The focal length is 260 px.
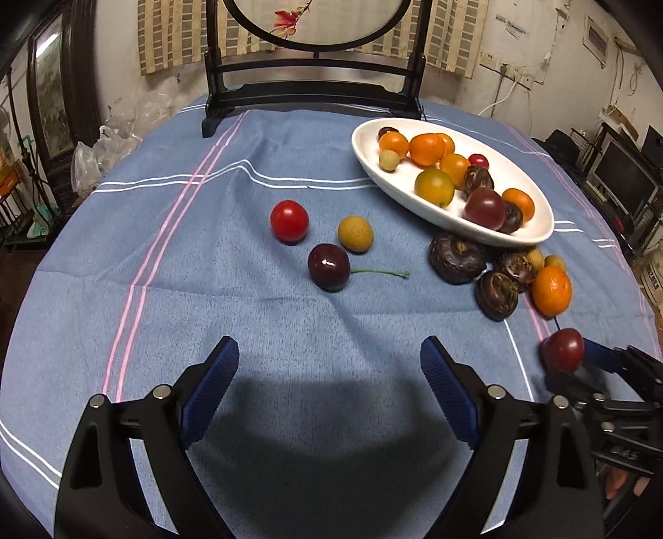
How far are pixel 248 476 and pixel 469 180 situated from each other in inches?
11.57

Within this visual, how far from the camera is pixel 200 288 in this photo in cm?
15.8

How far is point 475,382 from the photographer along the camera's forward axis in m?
0.072

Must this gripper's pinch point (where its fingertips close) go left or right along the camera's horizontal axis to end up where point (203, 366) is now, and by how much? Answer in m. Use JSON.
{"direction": "left", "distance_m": 0.047}

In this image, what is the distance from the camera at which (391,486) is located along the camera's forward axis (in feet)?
0.305

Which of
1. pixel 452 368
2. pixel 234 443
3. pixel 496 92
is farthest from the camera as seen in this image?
pixel 496 92

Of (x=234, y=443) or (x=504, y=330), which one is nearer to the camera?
(x=234, y=443)

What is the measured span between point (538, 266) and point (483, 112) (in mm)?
1159

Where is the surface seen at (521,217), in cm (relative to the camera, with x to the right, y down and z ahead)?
(18.3, -5.2, 18.7)

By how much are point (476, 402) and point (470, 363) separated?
0.295 ft

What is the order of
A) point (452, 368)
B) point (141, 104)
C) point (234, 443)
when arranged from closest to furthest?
point (452, 368), point (234, 443), point (141, 104)

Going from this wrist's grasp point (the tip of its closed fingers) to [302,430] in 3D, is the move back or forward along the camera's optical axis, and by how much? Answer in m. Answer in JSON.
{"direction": "back", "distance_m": 0.019}

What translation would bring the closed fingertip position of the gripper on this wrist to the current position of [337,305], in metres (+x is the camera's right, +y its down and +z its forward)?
(0.006, -0.014, 0.026)

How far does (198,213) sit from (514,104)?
1.423 metres

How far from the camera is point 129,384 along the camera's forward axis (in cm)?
11.1

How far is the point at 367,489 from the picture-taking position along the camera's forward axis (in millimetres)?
92

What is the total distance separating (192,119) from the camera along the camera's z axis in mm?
354

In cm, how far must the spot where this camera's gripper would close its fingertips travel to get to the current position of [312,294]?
3.3

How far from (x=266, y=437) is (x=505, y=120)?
145.8 cm

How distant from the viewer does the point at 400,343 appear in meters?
0.147

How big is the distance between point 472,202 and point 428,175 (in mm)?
45

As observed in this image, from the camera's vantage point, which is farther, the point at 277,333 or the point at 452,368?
the point at 277,333

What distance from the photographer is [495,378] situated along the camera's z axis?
13.1 centimetres

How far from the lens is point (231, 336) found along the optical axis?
141 mm

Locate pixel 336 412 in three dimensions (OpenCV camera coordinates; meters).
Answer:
(0.004, 0.074, 0.119)

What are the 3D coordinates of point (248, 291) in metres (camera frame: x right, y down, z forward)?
(-0.051, 0.013, 0.159)

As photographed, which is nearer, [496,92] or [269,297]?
[269,297]
